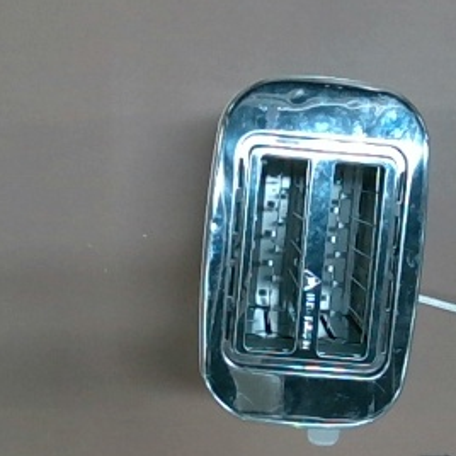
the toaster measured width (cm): 15.4
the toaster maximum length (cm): 24.7
